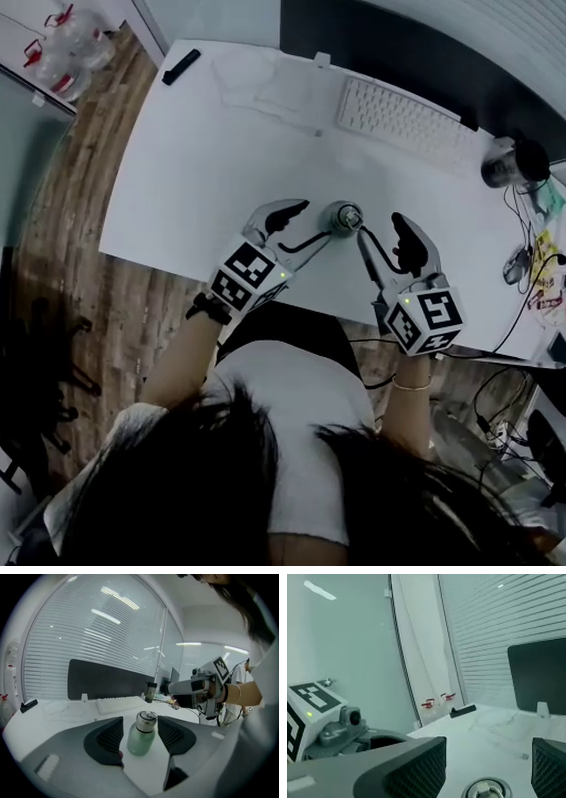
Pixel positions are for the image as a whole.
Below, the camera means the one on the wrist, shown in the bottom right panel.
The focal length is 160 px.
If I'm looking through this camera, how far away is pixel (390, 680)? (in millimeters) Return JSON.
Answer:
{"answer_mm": 1588}
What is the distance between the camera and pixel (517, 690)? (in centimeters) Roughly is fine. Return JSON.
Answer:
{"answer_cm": 48}
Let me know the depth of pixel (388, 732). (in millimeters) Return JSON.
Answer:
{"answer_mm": 242}
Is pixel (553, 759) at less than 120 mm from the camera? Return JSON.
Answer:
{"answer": true}
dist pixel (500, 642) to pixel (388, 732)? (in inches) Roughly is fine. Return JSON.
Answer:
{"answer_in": 19}
